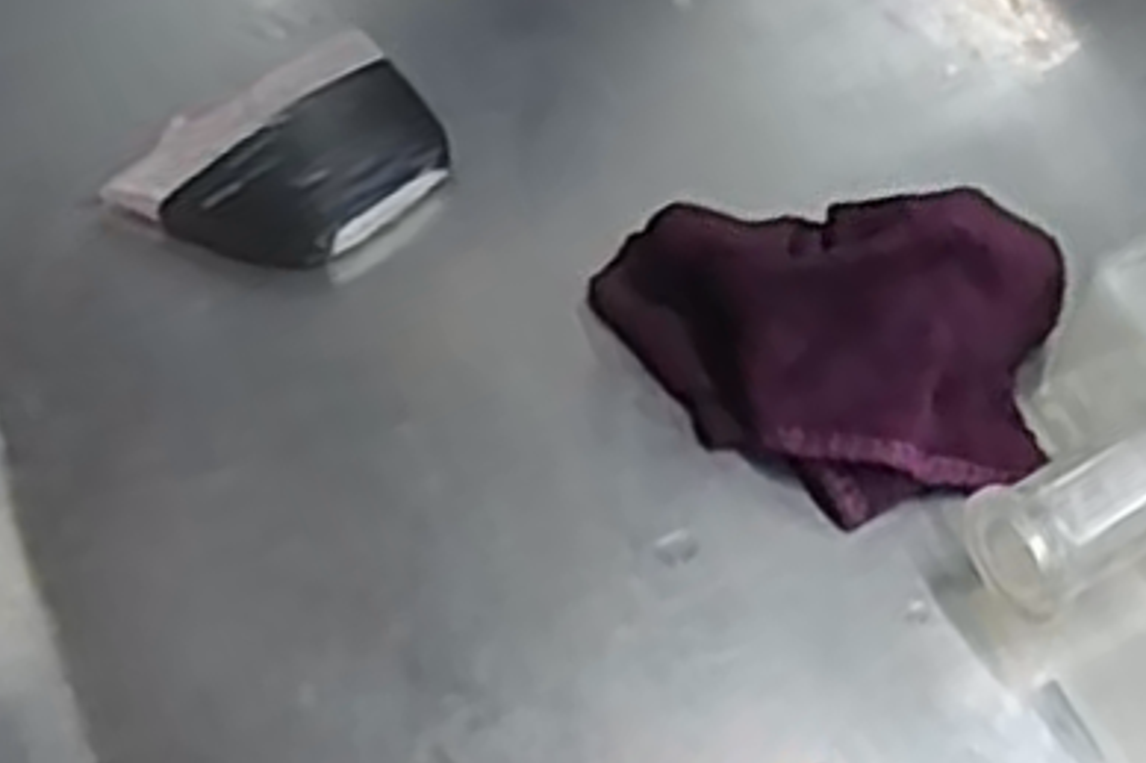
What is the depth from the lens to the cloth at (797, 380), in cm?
43.1
